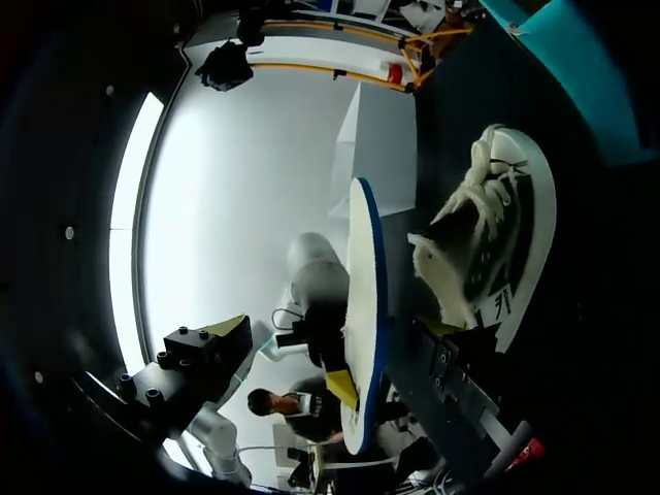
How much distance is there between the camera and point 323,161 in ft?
5.35

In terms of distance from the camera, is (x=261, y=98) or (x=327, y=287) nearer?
(x=327, y=287)

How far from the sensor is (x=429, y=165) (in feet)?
1.21

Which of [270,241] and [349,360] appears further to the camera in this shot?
[270,241]

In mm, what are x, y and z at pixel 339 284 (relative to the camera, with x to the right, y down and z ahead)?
(12, 53, 287)

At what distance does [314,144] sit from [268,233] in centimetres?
78.9

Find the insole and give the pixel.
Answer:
(363, 299)

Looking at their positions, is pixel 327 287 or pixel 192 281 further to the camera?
pixel 192 281

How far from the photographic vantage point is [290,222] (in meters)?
1.61

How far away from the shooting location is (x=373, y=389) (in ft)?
0.35

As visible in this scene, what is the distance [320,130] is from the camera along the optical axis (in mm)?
1620

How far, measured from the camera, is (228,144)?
60.38 inches

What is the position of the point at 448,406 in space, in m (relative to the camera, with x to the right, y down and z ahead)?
(0.166, 0.229, 0.209)

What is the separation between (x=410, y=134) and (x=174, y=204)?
1.85 metres

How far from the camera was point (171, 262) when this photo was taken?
4.881 ft

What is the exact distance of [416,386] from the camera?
0.30 metres

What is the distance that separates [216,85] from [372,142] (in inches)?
55.30

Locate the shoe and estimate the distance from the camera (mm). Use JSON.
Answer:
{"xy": [497, 242], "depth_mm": 134}

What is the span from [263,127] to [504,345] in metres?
1.92
